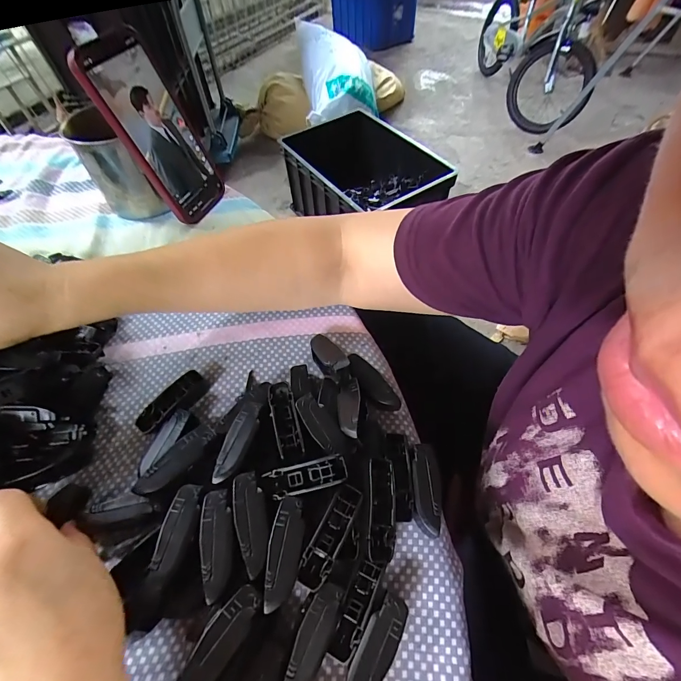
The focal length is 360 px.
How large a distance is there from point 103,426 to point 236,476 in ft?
0.421

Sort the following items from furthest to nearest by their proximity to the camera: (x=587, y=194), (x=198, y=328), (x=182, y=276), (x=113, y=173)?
(x=113, y=173)
(x=198, y=328)
(x=182, y=276)
(x=587, y=194)

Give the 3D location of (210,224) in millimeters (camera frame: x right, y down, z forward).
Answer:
(-145, -130, 402)

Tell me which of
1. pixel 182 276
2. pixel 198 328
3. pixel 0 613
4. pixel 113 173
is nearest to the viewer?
pixel 0 613

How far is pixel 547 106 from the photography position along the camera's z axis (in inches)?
78.42

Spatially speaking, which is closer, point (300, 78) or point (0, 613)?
point (0, 613)

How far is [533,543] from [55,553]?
0.943 ft

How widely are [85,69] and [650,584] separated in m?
0.507

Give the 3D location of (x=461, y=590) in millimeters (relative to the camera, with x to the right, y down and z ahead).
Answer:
(72, 150, 216)

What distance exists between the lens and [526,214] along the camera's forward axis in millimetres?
209

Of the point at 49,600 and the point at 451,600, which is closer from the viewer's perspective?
the point at 49,600

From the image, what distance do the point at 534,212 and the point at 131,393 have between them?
312 mm

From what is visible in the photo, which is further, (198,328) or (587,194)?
(198,328)

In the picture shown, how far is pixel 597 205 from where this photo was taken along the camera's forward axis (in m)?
0.187

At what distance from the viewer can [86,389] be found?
0.280m

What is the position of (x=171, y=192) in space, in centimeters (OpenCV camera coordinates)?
(-17.7, -15.4, 37.7)

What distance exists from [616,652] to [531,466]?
109mm

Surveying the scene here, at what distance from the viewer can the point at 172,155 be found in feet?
1.226

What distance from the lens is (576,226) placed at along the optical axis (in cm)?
19.0

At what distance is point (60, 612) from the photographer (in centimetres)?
16.1

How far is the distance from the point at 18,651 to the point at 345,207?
1.243 meters

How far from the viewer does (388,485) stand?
0.718ft

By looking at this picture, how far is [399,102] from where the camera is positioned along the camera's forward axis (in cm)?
226.4
